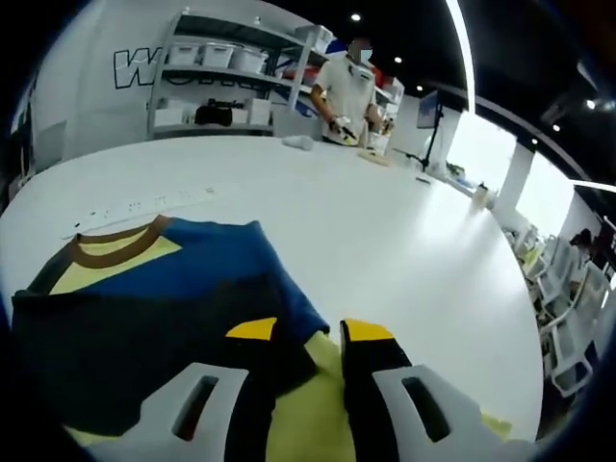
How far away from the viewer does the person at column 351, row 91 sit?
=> 1.111 m
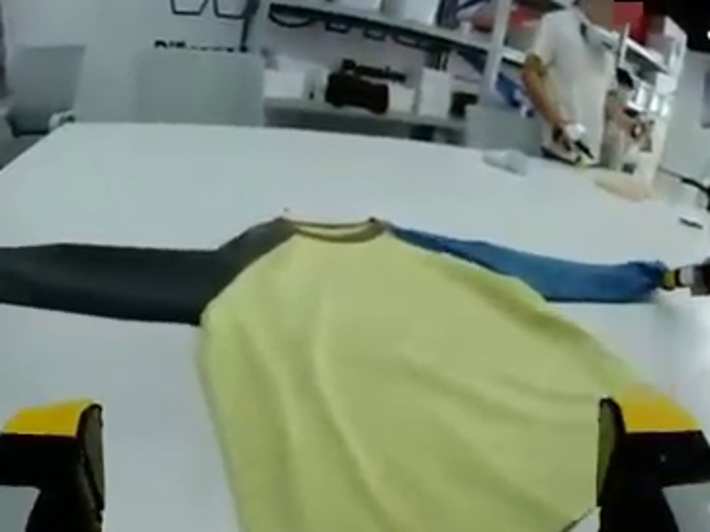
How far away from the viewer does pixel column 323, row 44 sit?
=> 2.480 m
